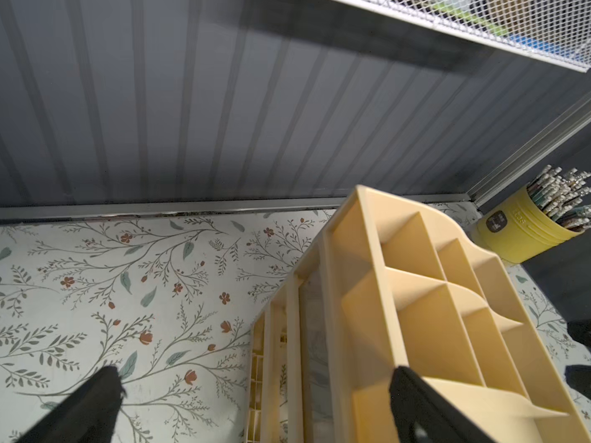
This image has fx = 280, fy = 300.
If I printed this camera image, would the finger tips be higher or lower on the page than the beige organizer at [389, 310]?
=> lower
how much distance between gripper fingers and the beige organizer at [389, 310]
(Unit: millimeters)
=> 81 millimeters
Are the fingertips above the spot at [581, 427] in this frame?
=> yes
